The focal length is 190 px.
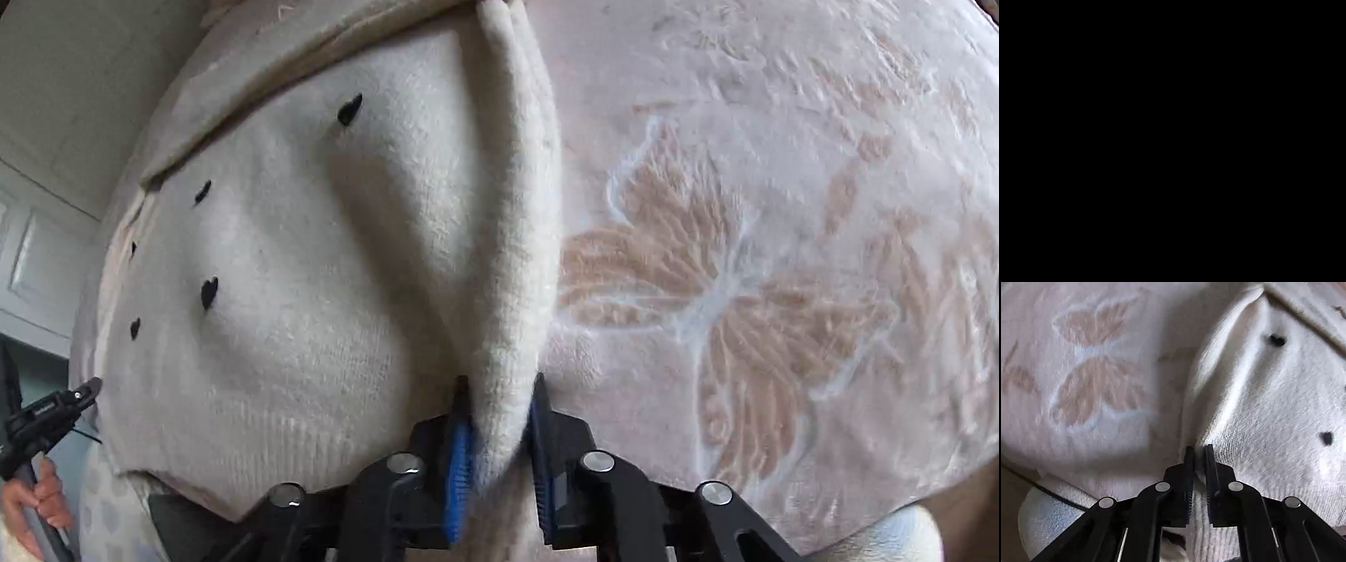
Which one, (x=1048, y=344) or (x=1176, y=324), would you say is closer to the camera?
(x=1048, y=344)

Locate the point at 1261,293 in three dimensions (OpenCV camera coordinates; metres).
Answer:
(0.112, -0.169, 0.178)

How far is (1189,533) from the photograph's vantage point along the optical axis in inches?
4.10

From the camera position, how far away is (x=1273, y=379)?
14.9 cm

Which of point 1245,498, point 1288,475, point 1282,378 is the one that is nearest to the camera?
point 1245,498

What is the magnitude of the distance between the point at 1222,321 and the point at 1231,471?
12.4cm

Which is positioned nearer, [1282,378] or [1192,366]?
[1192,366]

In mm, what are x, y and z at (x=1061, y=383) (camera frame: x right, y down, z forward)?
(-72, -22, 100)

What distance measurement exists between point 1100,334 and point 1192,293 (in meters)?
0.10

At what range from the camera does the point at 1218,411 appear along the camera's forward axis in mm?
124

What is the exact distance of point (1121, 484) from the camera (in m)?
0.10

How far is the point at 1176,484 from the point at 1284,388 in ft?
0.44

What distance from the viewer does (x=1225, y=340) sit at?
13.5 centimetres

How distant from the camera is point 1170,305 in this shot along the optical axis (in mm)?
133

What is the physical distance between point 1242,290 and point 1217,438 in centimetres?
17.4

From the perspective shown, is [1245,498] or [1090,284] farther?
[1090,284]

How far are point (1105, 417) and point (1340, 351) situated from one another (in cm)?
32.6

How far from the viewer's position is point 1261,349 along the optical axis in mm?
159

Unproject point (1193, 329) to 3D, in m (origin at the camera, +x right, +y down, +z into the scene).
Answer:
(0.014, -0.073, 0.131)

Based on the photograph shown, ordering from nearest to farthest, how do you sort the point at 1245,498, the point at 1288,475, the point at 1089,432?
the point at 1245,498 < the point at 1089,432 < the point at 1288,475

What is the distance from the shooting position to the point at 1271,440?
132 mm

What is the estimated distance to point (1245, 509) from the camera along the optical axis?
0.06 metres

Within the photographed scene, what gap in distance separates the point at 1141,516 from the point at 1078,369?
9.3 centimetres
